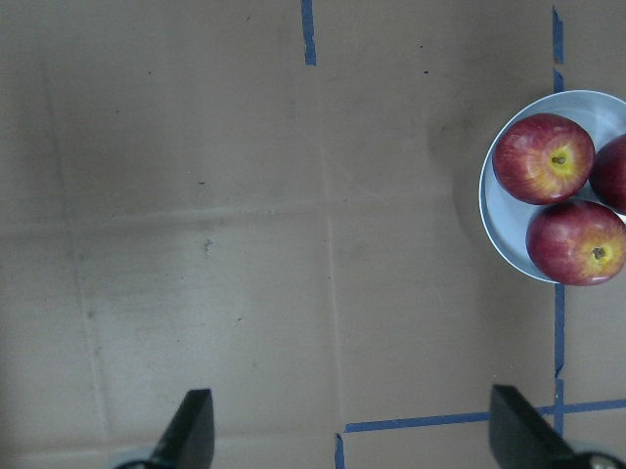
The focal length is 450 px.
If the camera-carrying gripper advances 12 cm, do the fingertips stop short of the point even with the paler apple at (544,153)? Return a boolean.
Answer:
True
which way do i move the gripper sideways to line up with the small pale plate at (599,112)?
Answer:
Right.
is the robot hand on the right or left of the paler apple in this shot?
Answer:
Left.
